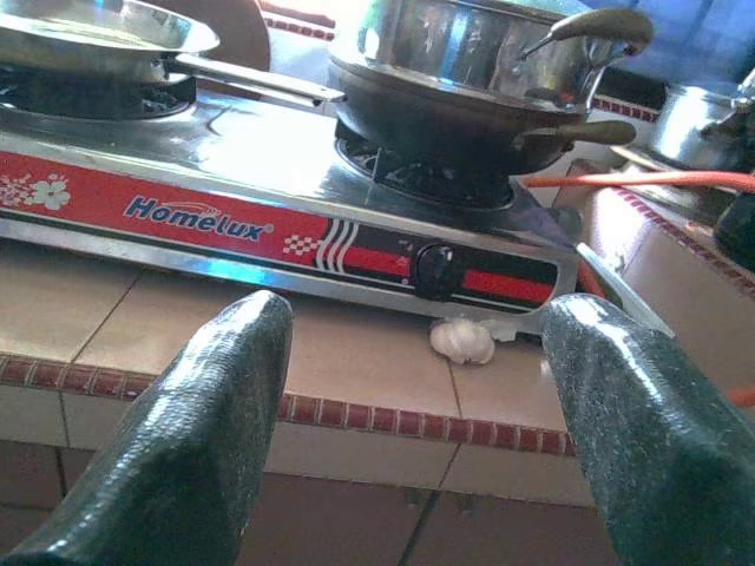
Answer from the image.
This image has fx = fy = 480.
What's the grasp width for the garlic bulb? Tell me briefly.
From the image, the width of the garlic bulb is estimated at 2.1 inches.
